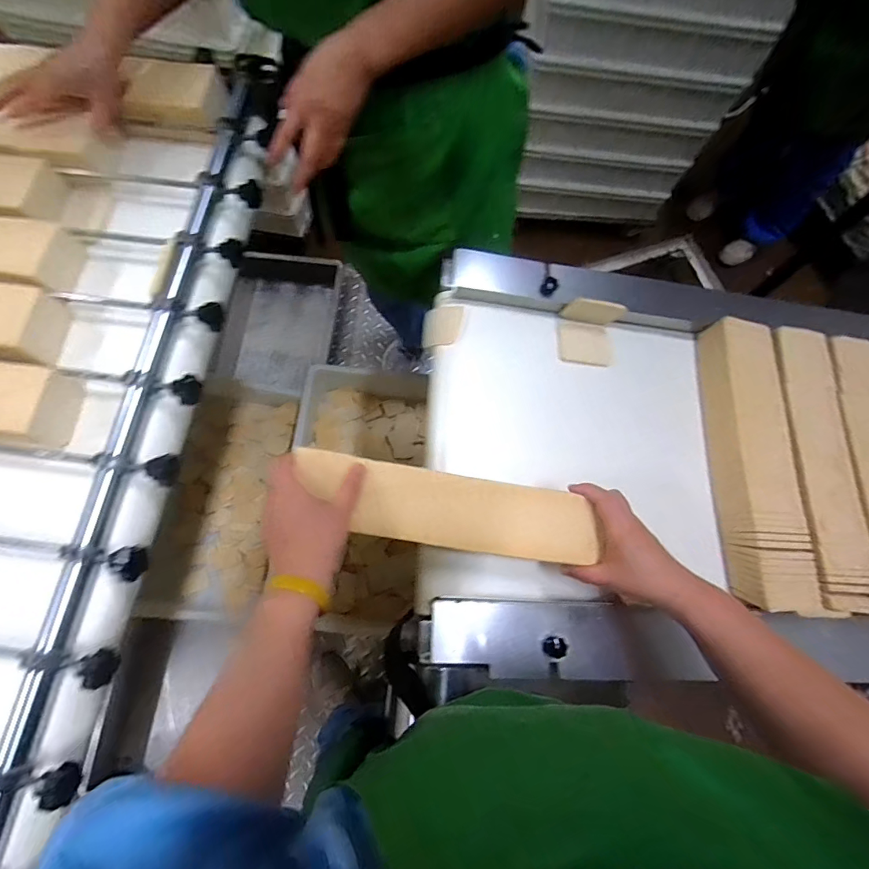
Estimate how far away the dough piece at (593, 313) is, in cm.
62.6
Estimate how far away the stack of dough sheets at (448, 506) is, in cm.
46.9
